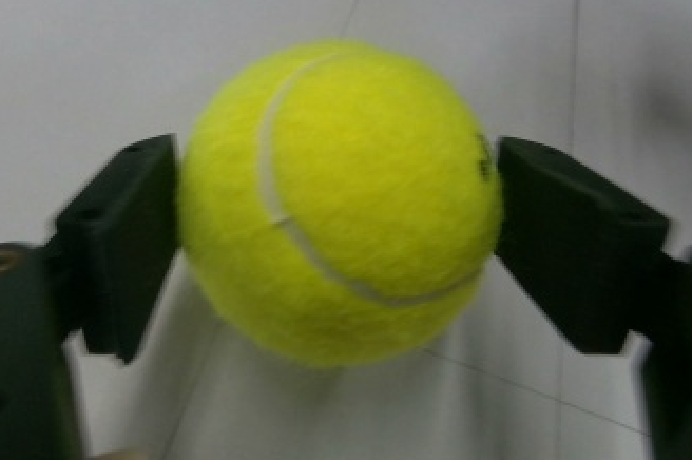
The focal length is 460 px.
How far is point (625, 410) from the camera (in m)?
0.125
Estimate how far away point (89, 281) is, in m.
0.071
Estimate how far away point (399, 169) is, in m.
0.067
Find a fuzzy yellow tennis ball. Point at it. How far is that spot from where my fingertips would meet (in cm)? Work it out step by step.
Where the fingertips would meet: pixel (325, 187), depth ≈ 10.8 cm
Fuzzy yellow tennis ball: pixel (340, 190), depth ≈ 6.6 cm
Forward = object depth − fingertip depth = 6.6 − 10.8 = -4.2 cm
Right of the fingertips ≈ 0.0 cm
Down from the fingertips ≈ 0.2 cm
Distance = √(forward² + right² + down²) = √((-4.2)² + 0.0² + 0.2²) = 4.2 cm
